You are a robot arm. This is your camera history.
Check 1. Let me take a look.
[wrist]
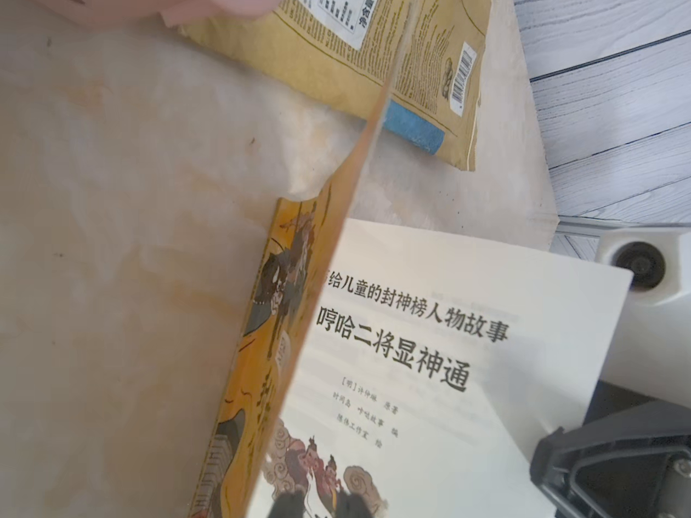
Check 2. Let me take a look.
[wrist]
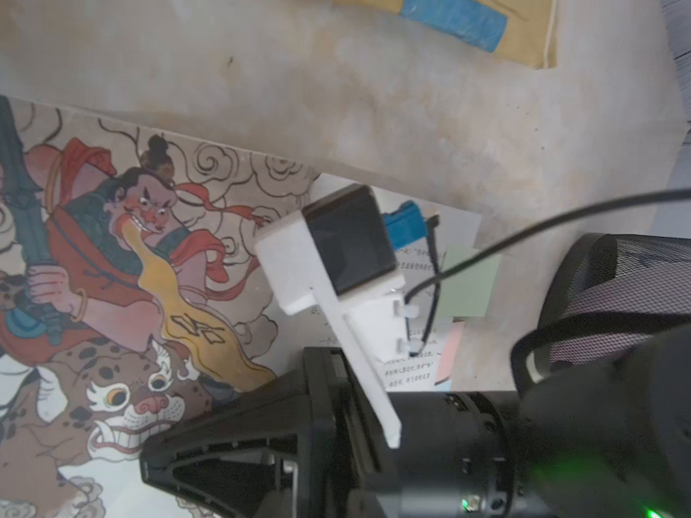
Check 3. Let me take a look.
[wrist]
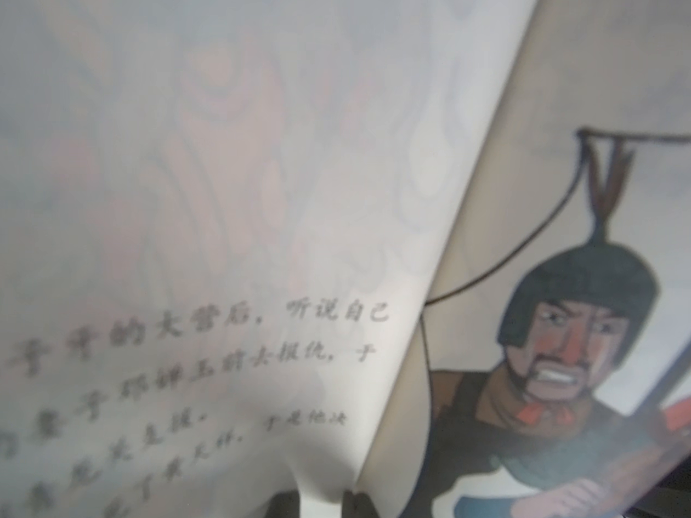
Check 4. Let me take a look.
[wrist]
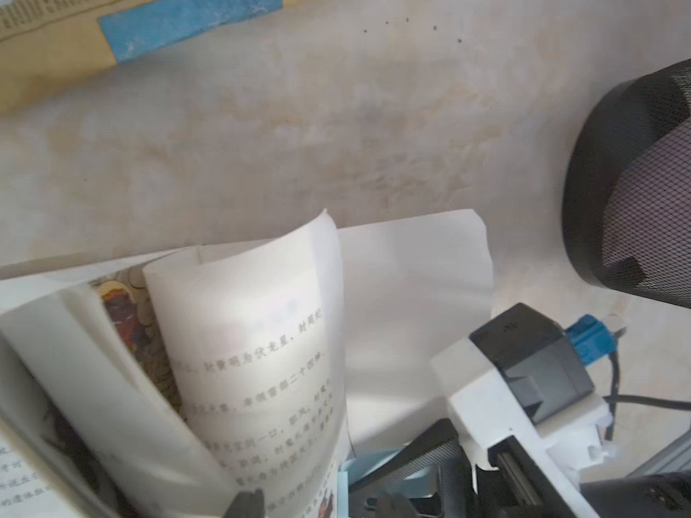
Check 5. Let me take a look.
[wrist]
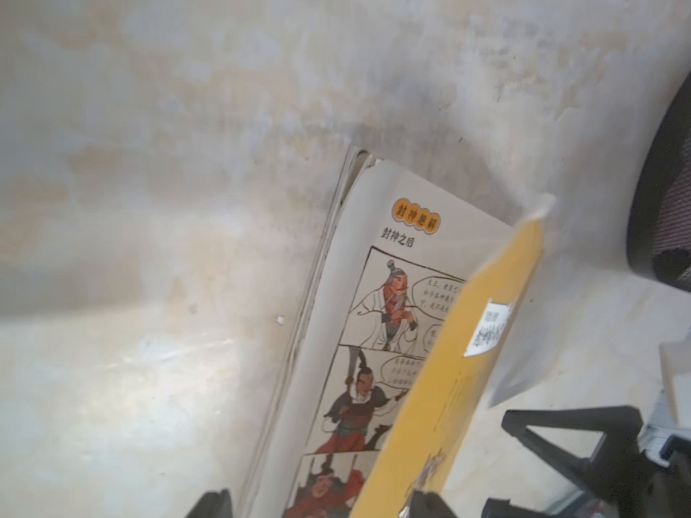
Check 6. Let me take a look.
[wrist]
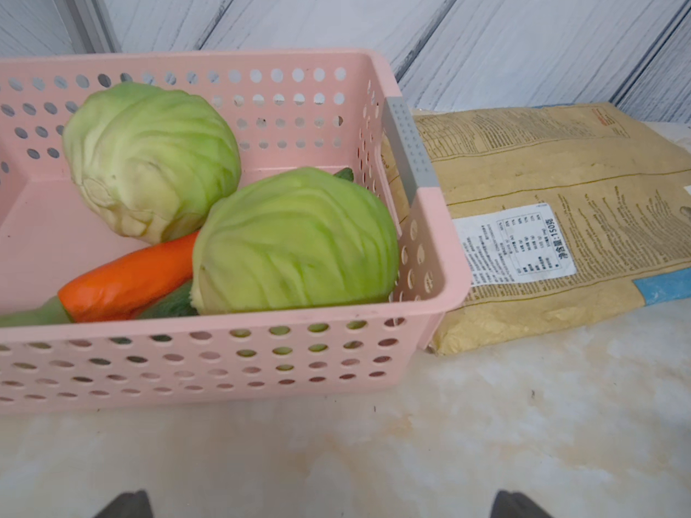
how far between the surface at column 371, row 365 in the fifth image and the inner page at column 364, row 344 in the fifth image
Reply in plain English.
Close to 14 mm.
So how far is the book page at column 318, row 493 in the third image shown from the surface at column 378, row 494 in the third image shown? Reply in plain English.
The distance is about 17 mm.
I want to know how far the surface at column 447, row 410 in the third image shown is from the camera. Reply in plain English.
It's 86 mm away.
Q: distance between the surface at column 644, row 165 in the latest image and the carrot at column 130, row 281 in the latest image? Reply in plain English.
Roughly 351 mm.
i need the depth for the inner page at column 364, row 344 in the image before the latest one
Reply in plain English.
It's 179 mm away.
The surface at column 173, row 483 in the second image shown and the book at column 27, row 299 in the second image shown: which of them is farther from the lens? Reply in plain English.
Farther: the surface at column 173, row 483 in the second image shown
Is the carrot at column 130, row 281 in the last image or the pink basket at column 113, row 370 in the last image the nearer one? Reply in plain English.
The pink basket.
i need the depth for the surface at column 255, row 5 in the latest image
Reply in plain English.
Somewhere near 328 mm.
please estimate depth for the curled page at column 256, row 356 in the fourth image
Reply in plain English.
Approximately 138 mm.
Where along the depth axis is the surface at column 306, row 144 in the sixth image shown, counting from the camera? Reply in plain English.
I'd say 285 mm.
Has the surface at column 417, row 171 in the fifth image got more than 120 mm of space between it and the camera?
yep
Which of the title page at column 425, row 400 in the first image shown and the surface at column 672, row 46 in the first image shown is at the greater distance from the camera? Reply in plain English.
It would be the surface at column 672, row 46 in the first image shown.
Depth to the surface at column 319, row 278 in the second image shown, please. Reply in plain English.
Approximately 120 mm.
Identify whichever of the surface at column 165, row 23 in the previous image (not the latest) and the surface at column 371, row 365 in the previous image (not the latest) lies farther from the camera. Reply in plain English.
It's the surface at column 371, row 365 in the previous image (not the latest).
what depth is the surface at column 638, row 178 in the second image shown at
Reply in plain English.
The surface at column 638, row 178 in the second image shown sits about 590 mm away.
